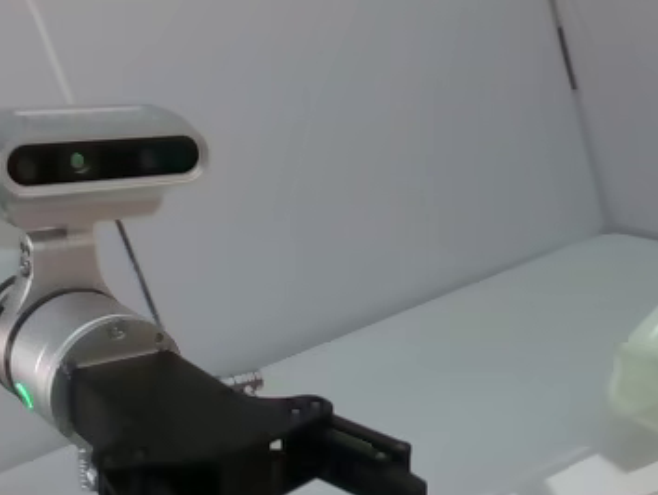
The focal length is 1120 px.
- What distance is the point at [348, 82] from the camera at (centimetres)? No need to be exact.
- 91 cm
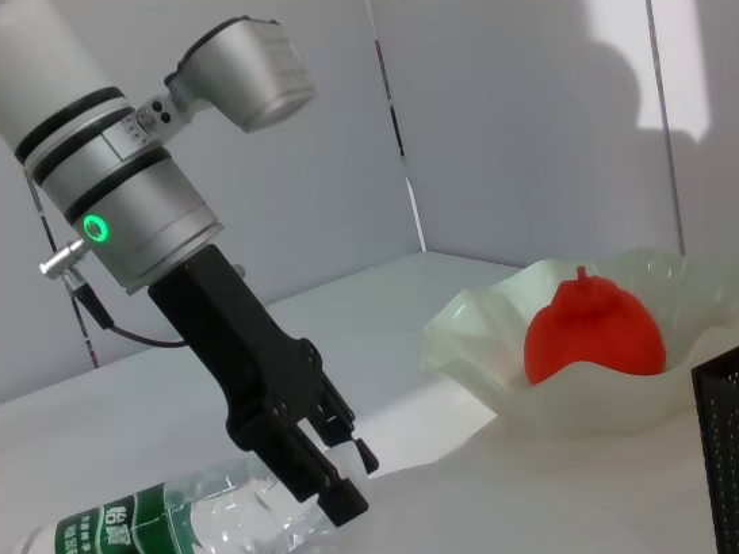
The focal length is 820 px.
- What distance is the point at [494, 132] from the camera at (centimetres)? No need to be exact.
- 79 cm
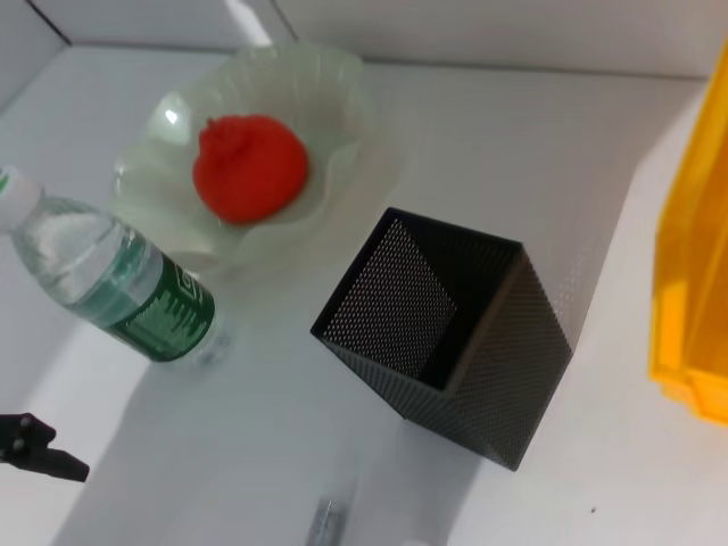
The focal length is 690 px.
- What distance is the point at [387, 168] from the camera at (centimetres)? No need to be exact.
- 49 cm
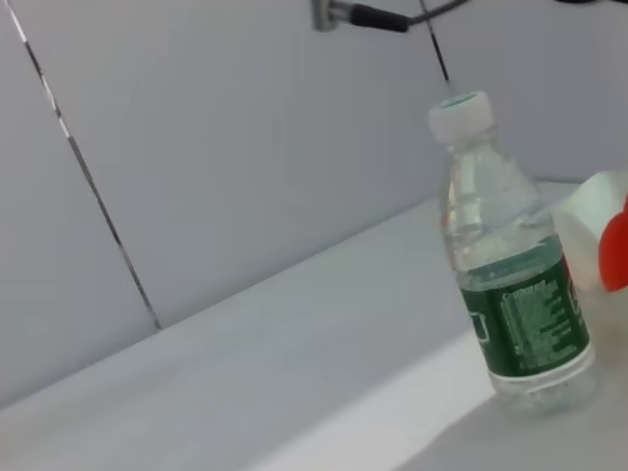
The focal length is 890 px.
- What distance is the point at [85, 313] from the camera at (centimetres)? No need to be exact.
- 91 cm
